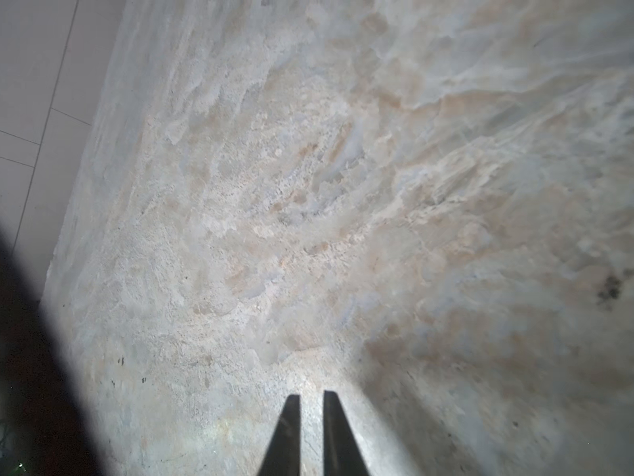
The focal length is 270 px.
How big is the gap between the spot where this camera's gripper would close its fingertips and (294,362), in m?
0.039

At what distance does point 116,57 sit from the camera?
0.399 metres

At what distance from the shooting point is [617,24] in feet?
0.280

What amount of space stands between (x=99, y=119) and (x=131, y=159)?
0.178 meters

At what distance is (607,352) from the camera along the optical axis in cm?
7.2

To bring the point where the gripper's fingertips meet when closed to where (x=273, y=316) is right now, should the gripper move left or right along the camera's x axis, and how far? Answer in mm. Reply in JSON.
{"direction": "left", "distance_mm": 21}

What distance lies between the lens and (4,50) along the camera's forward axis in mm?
391

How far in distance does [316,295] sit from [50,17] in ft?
1.928

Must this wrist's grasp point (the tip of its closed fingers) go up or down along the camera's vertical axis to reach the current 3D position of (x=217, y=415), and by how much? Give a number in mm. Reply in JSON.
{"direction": "down", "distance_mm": 44}

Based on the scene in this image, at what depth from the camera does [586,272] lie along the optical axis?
7.8 centimetres

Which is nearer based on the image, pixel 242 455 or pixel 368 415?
pixel 368 415

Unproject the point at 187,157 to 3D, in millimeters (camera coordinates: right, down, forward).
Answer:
(-109, -62, 227)

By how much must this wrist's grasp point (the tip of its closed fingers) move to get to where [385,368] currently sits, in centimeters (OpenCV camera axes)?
(3.0, -0.8, 1.2)

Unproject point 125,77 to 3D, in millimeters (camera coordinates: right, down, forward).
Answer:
(-252, -196, 360)

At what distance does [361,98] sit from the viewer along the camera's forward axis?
0.134m

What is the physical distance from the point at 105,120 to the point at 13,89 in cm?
16.7

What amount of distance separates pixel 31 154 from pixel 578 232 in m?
0.670

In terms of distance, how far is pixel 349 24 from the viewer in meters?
0.147

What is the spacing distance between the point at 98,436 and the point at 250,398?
22.7 centimetres

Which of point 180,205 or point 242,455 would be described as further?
point 180,205

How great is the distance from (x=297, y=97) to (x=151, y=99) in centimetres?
22.2

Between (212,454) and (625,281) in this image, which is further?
(212,454)

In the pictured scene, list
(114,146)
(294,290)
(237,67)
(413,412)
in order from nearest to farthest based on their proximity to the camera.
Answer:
(413,412) → (294,290) → (237,67) → (114,146)

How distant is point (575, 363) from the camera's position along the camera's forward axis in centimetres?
7.5

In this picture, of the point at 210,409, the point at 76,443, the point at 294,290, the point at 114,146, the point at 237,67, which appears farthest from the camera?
the point at 114,146

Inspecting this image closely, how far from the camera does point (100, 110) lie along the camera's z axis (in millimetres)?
410

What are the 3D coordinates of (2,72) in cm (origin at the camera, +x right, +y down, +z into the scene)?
(-45.8, -22.6, 39.5)
